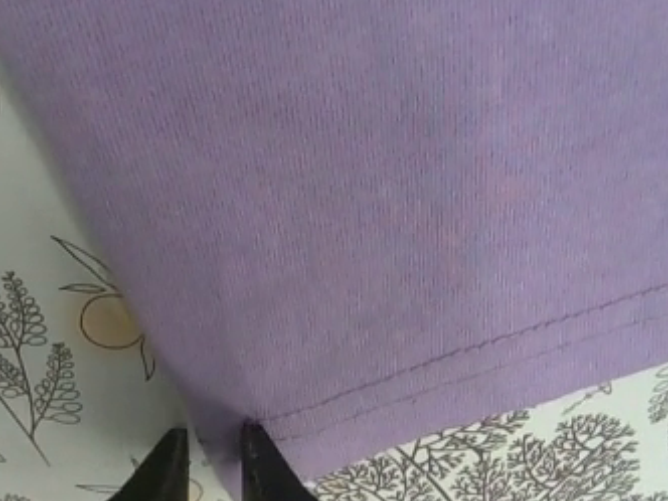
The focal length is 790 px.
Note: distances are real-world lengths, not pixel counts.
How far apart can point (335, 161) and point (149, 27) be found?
0.109ft

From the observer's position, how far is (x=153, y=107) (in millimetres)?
107

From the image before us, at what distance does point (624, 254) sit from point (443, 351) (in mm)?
34

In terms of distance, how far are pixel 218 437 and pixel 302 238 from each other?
0.147ft

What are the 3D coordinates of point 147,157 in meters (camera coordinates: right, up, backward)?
(-0.026, 0.013, -0.111)

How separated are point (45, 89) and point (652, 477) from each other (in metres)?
0.157

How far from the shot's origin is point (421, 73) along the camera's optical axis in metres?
0.115

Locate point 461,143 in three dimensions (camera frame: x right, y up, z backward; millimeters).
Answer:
(18, 15, -123)

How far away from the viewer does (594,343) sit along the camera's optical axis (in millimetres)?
154

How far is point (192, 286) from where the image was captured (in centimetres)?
12.5

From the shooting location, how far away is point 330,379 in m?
0.143

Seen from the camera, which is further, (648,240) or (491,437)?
(491,437)

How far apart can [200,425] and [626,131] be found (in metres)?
0.085

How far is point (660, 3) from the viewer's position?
119mm

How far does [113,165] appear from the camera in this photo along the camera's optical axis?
0.110 metres

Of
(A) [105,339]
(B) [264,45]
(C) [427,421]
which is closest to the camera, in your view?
(B) [264,45]

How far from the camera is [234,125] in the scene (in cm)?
11.2

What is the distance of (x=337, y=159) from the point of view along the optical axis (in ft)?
0.392

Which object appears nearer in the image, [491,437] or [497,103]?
[497,103]

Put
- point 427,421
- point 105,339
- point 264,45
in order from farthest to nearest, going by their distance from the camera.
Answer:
point 427,421 → point 105,339 → point 264,45

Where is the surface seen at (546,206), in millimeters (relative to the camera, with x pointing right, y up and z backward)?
(33, 7, -133)

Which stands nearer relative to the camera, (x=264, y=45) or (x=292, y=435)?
(x=264, y=45)

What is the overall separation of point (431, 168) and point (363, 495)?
78 millimetres
